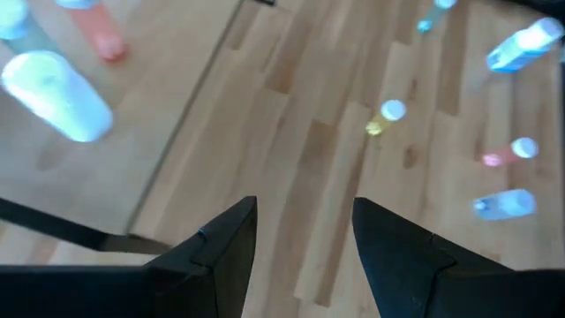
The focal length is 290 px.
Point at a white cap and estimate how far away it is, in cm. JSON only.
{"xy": [524, 145], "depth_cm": 37.1}
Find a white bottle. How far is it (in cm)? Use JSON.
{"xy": [41, 80], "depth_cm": 15.4}
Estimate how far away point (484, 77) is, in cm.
48.2
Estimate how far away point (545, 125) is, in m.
0.468
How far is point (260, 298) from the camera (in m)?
0.326
